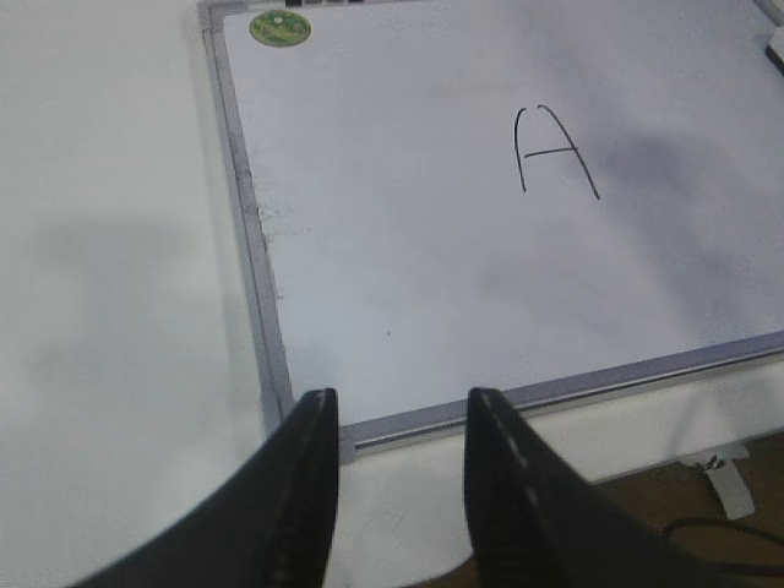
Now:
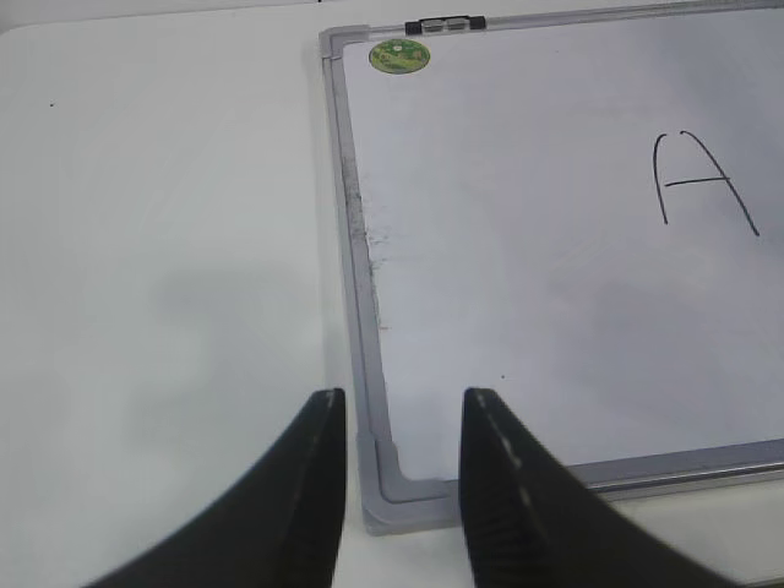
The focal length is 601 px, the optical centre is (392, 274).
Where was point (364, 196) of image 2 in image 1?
[254, 172]
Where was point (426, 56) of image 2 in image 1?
[307, 29]
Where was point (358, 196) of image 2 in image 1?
[248, 172]
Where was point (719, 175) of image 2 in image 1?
[569, 146]
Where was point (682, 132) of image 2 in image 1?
[540, 106]
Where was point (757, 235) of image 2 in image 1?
[599, 199]
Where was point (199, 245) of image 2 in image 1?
[88, 225]
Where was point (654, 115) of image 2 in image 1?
[516, 91]
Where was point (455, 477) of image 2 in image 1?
[349, 423]
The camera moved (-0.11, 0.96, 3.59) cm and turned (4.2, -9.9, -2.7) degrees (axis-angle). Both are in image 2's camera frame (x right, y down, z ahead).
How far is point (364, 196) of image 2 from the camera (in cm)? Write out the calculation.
Same point in image 1: (254, 172)
Lens distortion: small
Corrected for the turn = (254, 172) rotated by (-4.2, 9.9, 2.7) degrees = (365, 215)
Parallax in y = 215 - 196 = 19 px
Pixels from centre = 215 - 274 = -59 px
Depth = (focal length * move down - pixels from centre * move ahead) / parallax = (601 * 0.96 - (-59) * 3.59) / 19 = (576.96 - (-211.81)) / 19 = 788.77 / 19 = 41.5 cm
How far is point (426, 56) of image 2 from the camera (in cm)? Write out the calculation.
Same point in image 1: (307, 29)
Lens distortion: small
Corrected for the turn = (307, 29) rotated by (-4.2, 9.9, 2.7) degrees = (422, 80)
Parallax in y = 80 - 56 = 24 px
Pixels from centre = 80 - 274 = -194 px
Depth = (focal length * move down - pixels from centre * move ahead) / parallax = (601 * 0.96 - (-194) * 3.59) / 24 = (576.96 - (-696.46)) / 24 = 1273.42 / 24 = 53.1 cm
